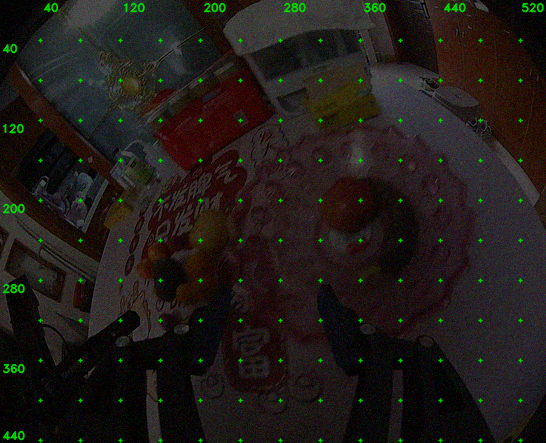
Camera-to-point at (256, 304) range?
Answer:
Roughly 26.2 centimeters from the viewpoint.
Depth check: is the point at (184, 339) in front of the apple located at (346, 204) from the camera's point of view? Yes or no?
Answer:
Yes.
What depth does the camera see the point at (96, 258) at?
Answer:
Estimated at 110.0 centimeters.
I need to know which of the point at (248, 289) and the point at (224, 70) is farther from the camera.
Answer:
The farther one is the point at (224, 70).
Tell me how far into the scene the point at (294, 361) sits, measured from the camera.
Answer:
Somewhere near 20.6 centimeters.
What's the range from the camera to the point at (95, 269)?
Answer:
Roughly 119.5 centimeters from the viewpoint.
